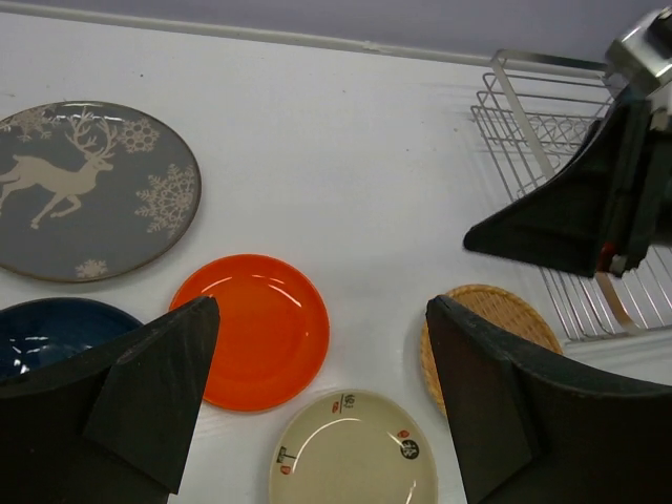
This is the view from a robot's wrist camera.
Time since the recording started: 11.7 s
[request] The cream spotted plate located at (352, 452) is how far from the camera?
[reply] It's roughly 369 mm from the lens.
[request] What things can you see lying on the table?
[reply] Plates, a dark blue dish, a round woven mat and a wire rack
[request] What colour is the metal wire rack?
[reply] The wire rack is silver.
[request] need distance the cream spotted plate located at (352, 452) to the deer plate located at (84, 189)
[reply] Around 363 mm, point to point.
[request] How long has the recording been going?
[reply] 11.7 s
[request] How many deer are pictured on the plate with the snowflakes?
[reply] There is one deer pictured on it.
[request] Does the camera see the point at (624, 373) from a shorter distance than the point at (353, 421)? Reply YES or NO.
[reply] NO
